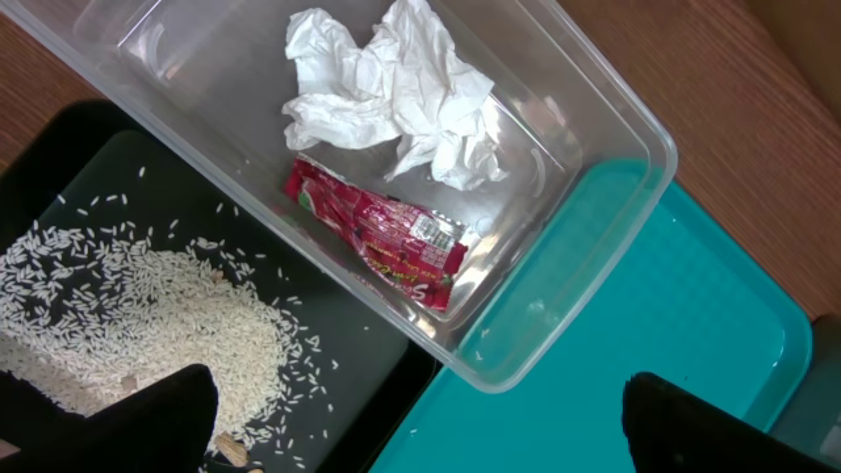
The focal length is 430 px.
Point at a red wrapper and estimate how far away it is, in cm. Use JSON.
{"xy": [404, 238], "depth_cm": 30.5}
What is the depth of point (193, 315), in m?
0.29
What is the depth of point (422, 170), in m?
0.31
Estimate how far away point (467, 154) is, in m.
0.30
